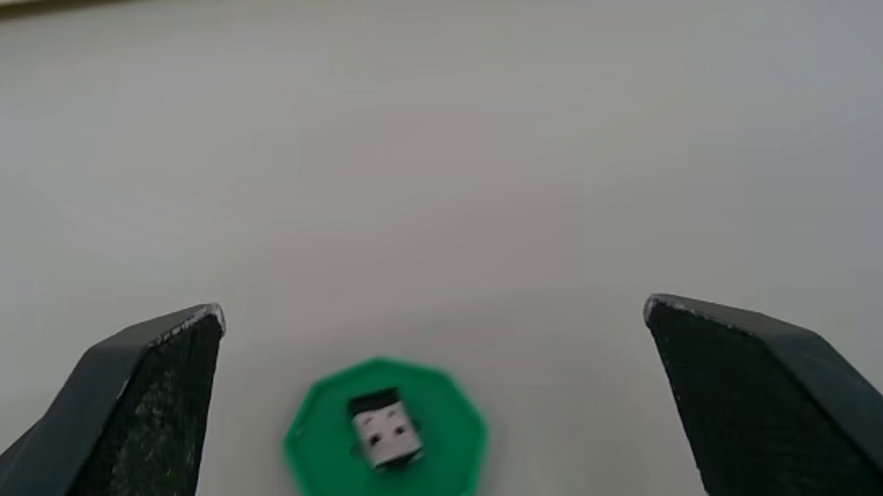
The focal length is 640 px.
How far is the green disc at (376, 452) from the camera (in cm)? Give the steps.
Physical size ≈ 4.8 cm
Edges: (301, 490), (472, 405)
Size in the image = √((472 − 301)² + (490 − 405)²) = 191 px
Depth = focal length × physical size / size in the image = 640 × 4.8 / 191 = 16.1 cm
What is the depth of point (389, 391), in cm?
16.8
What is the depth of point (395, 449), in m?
0.154
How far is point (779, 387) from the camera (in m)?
0.070
